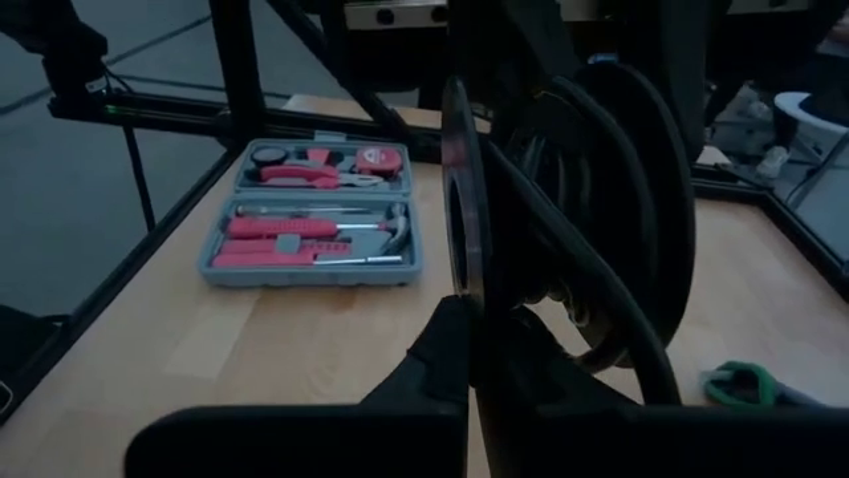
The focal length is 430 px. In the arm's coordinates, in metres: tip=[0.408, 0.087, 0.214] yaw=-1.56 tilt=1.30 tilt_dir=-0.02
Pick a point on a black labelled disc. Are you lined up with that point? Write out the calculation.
Black labelled disc: at (617, 85)
Going straight down, the gripper lands at: (470, 314)
Offset right in the picture ≈ 0.031 m
Offset up in the picture ≈ 0.032 m
Picture right, in the arm's axes = (cos(yaw), sin(yaw)) = (cos(-1.56), sin(-1.56)) = (0.011, -1.000)
Picture up, in the arm's axes = (-sin(yaw), cos(yaw)) = (1.000, 0.011)
Move = offset right × picture right + offset up × picture up = 0.031 × (0.011, -1.000) + 0.032 × (1.000, 0.011) = (0.032, -0.031) m
Target = tip + move = (0.408, 0.087) + (0.032, -0.031) = (0.440, 0.056) m
Length of the move = √(0.032² + (-0.031)²) = 0.045 m
Lined up (within 0.02 m)? 0.045 ≥ 0.02, so no
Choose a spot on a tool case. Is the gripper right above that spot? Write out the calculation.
Tool case: at (316, 225)
Going straight down, the gripper lands at: (470, 314)
Offset right in the picture ≈ -0.109 m
Offset up in the picture ≈ 0.291 m
Picture right, in the arm's axes = (cos(yaw), sin(yaw)) = (cos(-1.56), sin(-1.56)) = (0.011, -1.000)
Picture up, in the arm's axes = (-sin(yaw), cos(yaw)) = (1.000, 0.011)
Move = offset right × picture right + offset up × picture up = -0.109 × (0.011, -1.000) + 0.291 × (1.000, 0.011) = (0.290, 0.112) m
Target = tip + move = (0.408, 0.087) + (0.290, 0.112) = (0.698, 0.199) m
Length of the move = √(0.290² + 0.112²) = 0.311 m
Lined up (within 0.02 m)? 0.311 ≥ 0.02, so no
